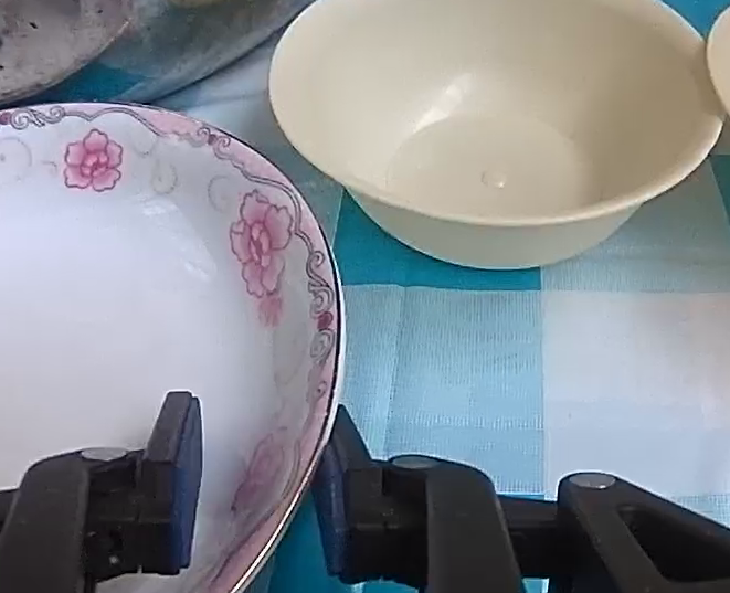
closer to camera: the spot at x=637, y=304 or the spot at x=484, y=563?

The spot at x=484, y=563.

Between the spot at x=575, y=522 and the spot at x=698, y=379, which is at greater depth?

The spot at x=698, y=379.

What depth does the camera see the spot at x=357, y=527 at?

Approximately 0.098 m.

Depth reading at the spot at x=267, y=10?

Approximately 0.251 m.

